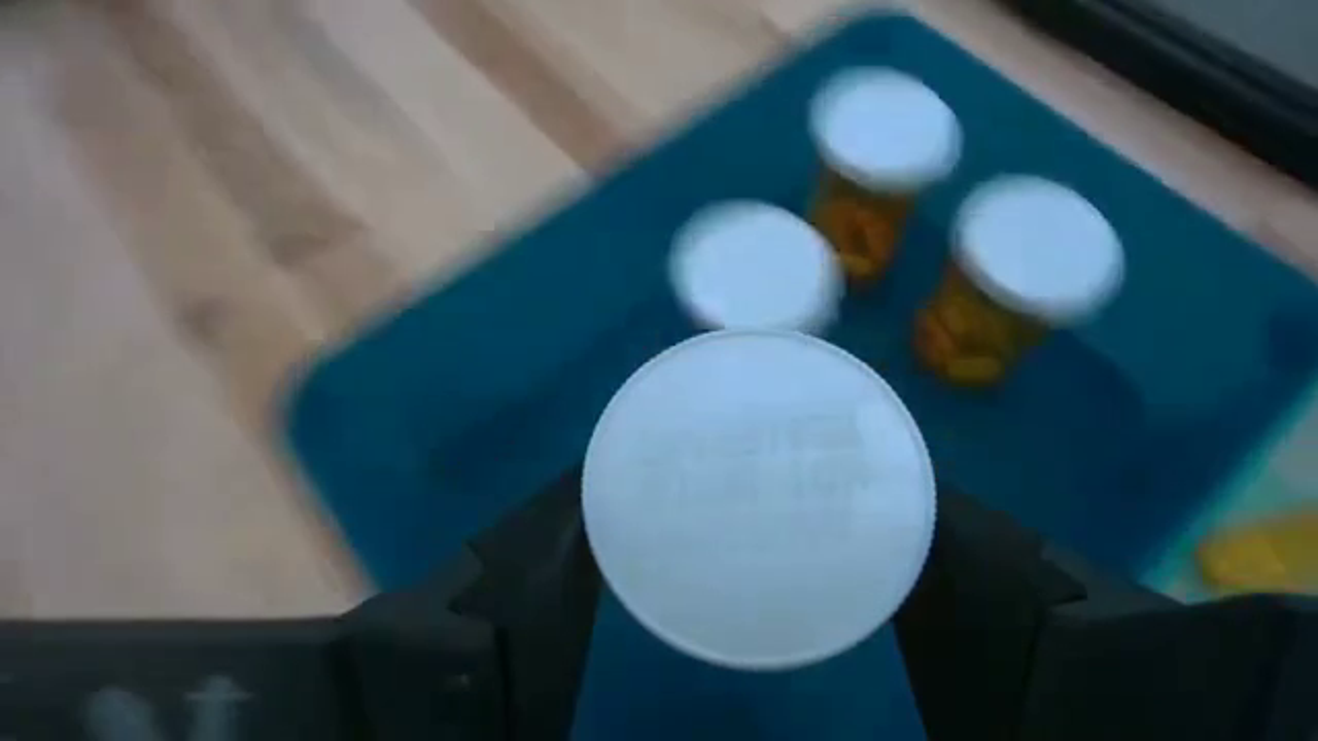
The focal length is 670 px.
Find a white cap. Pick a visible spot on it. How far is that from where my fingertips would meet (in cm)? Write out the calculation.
Where the fingertips would meet: at (732, 486), depth: about 10.9 cm
White cap: at (756, 476), depth: about 8.5 cm
Forward = object depth - fingertip depth = 8.5 - 10.9 = -2.4 cm
Right of the fingertips: about 0.1 cm
Down from the fingertips: about -0.5 cm
Straight-line distance = sqrt(forward^2 + right^2 + down^2) = sqrt((-2.4)^2 + 0.1^2 + (-0.5)^2) = 2.5 cm
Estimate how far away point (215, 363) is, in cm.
27.1
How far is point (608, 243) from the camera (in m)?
0.24
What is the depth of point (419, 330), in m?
0.21
